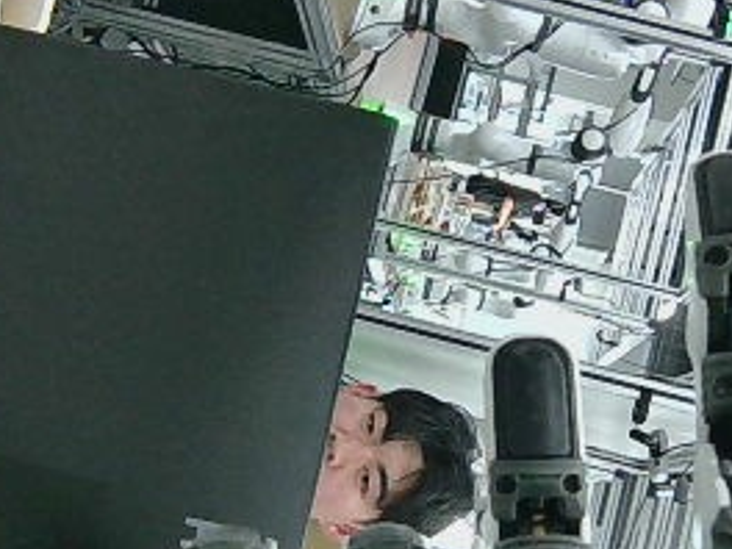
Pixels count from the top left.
Input: Can you tell me which is farther away, point 275,176 or point 713,345?
Output: Point 275,176 sits farther back.
Input: Can you tell me which is farther away, point 334,142 or point 730,253?
Output: Point 334,142 sits farther back.
Input: Can you tell me which is farther away, point 286,483 or point 730,214?
Output: Point 286,483 sits farther back.
Input: distance point 286,483 and point 713,345
Answer in inches.
Output: The distance is about 18.6 inches.
Input: depth of point 20,292
Answer in inches.
Output: Close to 25.7 inches.
